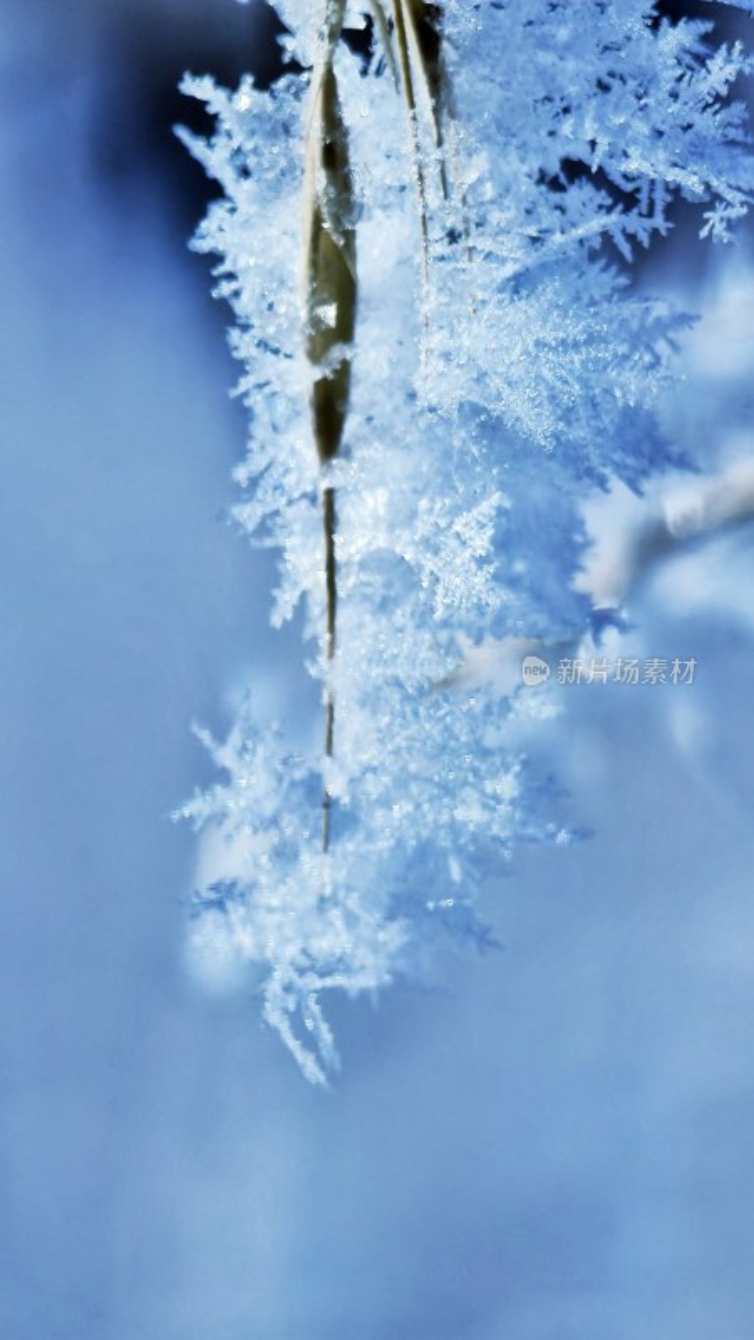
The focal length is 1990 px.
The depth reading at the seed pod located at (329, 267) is 5.9 cm.
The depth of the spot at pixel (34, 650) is 6.1 cm.
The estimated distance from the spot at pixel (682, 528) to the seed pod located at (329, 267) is 1.3 cm.
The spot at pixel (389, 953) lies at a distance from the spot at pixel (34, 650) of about 1.4 cm.
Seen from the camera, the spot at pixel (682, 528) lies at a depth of 6.1 cm.
